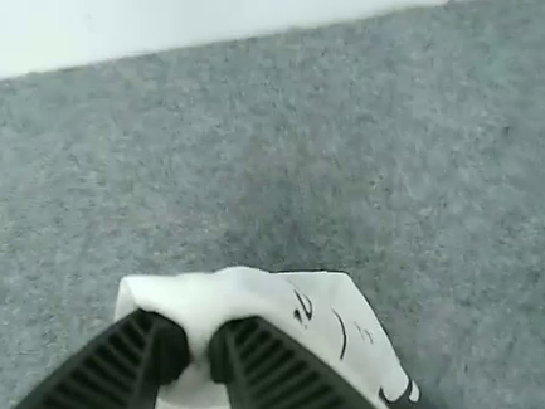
Please tell me the depth of pixel (97, 146) as seen from the camera. -> 16.1 inches, roughly.
Tell me the distance from the viewpoint to pixel (249, 92). -> 17.6 inches.
Need depth of pixel (134, 244) from the camera. -> Depth: 14.9 inches.
In three-dimensional space, how far apart are pixel (506, 203) and pixel (120, 174)? -> roughly 11.0 inches
Pick the nearer of pixel (504, 23) and pixel (506, 203). -> It looks like pixel (506, 203) is nearer.
What's the depth to pixel (123, 264)? -> 14.6 inches or so.
